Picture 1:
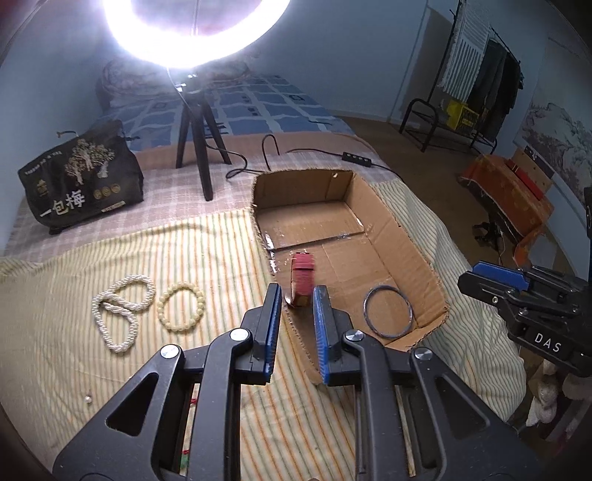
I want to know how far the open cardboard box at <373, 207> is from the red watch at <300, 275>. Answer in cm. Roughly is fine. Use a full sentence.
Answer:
The Euclidean distance from the open cardboard box at <373, 207> to the red watch at <300, 275> measures 17 centimetres.
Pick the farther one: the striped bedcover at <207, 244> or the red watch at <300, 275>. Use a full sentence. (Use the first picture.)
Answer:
Measured from the camera, the farther of the striped bedcover at <207, 244> and the red watch at <300, 275> is the striped bedcover.
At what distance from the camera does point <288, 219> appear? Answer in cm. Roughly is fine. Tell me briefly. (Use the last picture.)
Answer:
The camera's distance to point <288, 219> comes out to 33 centimetres.
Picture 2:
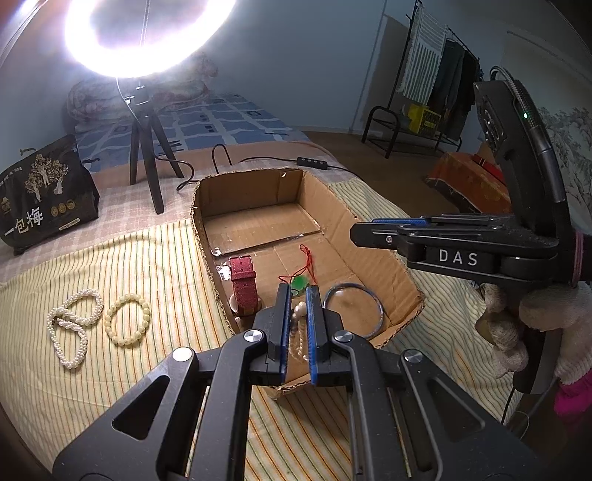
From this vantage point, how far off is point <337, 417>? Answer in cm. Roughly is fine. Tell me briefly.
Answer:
The distance between the lens and point <337, 417> is 15 centimetres.
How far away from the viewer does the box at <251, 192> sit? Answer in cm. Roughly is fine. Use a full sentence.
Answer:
The z-distance from the camera to the box at <251, 192> is 33 centimetres.
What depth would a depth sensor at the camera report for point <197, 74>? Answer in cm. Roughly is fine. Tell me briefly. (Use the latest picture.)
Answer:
The camera sees point <197, 74> at a depth of 78 centimetres.
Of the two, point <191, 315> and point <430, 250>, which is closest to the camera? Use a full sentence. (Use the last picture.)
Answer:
Comparing point <191, 315> with point <430, 250>, the nearer to the camera is point <430, 250>.
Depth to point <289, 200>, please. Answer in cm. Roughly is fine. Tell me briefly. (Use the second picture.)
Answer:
Point <289, 200> has a depth from the camera of 36 centimetres.
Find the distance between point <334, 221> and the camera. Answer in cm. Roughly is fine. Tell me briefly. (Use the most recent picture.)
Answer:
The camera is separated from point <334, 221> by 31 centimetres.
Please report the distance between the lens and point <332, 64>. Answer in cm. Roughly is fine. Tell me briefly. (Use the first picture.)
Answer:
Looking through the camera, point <332, 64> is about 138 centimetres away.
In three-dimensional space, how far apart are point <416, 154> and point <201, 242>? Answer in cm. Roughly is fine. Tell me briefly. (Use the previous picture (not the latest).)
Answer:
The estimated distance from point <201, 242> to point <416, 154> is 170 centimetres.
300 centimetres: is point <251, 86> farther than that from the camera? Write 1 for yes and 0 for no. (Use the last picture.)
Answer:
0
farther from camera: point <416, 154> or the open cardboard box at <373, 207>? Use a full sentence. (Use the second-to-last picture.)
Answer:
Given point <416, 154> and the open cardboard box at <373, 207>, the farther one from the lens is point <416, 154>.
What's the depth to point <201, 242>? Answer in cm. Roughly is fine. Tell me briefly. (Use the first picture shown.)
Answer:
The picture puts point <201, 242> at a depth of 29 centimetres.
